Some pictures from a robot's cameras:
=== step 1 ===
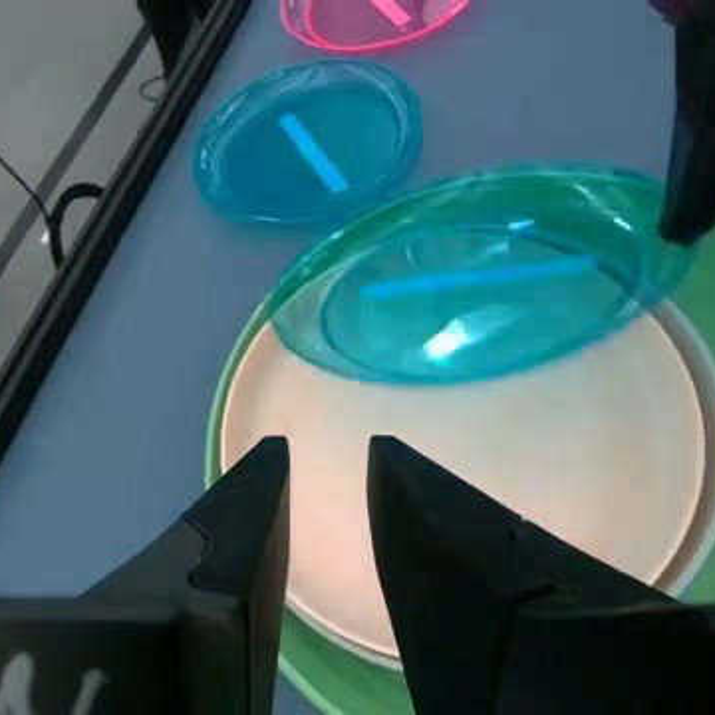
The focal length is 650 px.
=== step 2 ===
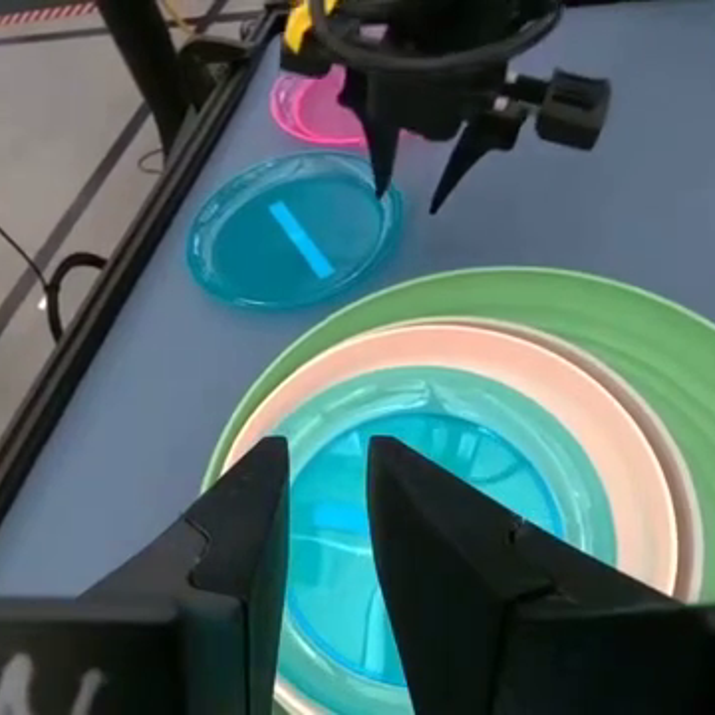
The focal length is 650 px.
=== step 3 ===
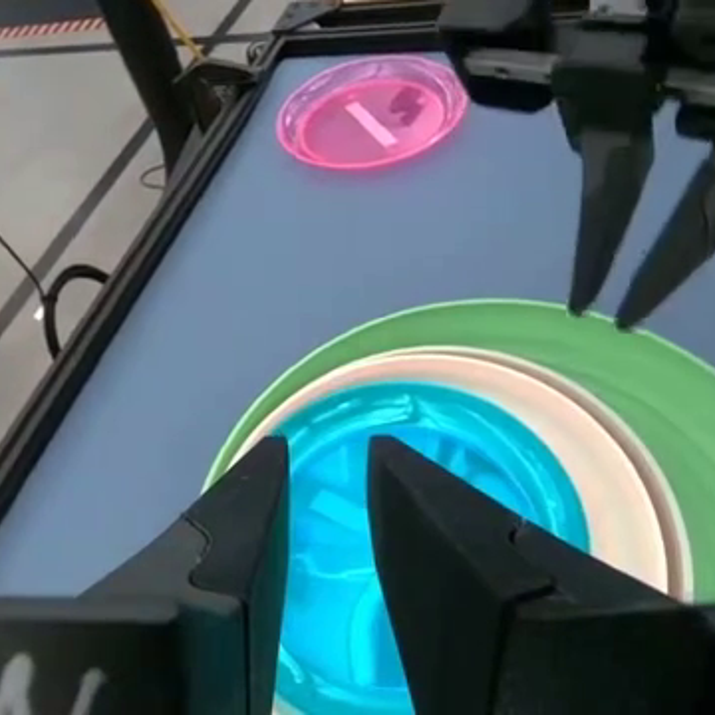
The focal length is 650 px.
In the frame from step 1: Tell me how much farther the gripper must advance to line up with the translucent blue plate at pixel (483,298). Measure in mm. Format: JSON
{"value_mm": 187}

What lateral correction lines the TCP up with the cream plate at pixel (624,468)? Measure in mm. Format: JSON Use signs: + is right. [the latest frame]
{"right_mm": 136}

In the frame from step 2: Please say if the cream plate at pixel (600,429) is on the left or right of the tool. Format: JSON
{"value": "right"}

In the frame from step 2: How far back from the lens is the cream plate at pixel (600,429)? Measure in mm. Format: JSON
{"value_mm": 268}

